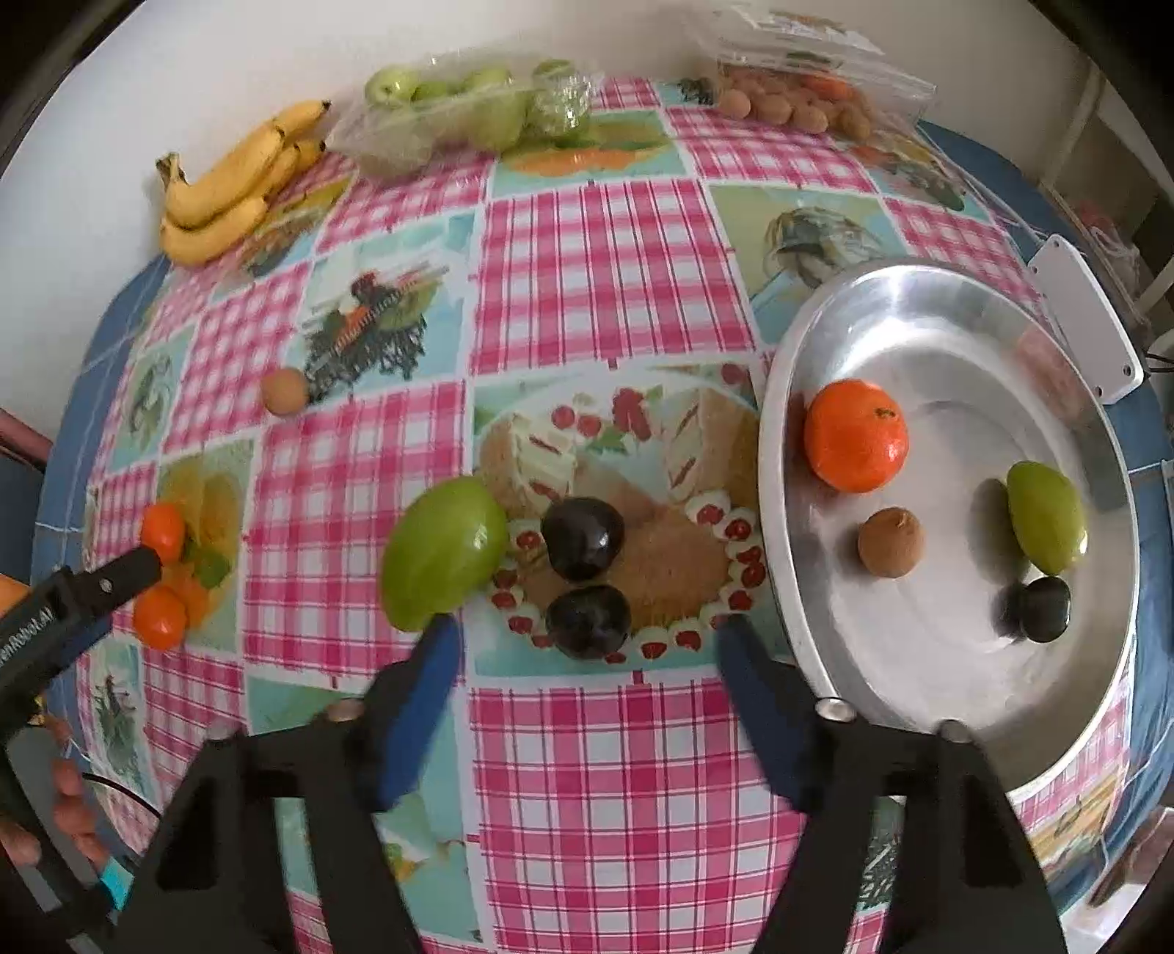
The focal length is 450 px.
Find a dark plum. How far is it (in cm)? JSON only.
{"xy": [588, 621], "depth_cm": 13.0}
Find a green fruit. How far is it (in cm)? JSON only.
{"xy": [446, 544], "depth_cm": 13.1}
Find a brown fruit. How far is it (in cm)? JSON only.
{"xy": [890, 541], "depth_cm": 12.6}
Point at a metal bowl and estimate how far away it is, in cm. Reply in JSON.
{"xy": [927, 647], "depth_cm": 13.0}
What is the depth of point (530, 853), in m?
0.128
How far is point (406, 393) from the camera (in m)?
0.184
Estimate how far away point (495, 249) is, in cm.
20.1
